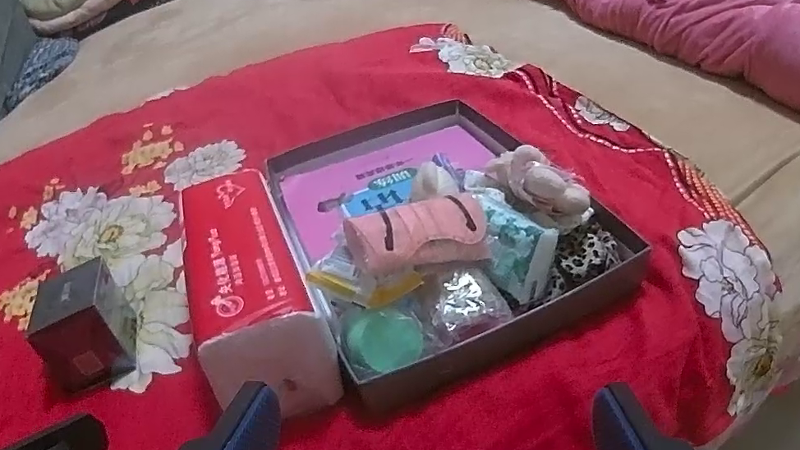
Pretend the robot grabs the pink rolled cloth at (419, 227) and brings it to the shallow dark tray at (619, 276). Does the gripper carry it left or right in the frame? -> right
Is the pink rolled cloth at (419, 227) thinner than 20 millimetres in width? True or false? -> False
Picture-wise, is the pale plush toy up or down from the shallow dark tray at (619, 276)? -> up
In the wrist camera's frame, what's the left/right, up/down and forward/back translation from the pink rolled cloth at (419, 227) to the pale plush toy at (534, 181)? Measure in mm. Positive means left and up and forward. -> (-76, 33, 35)
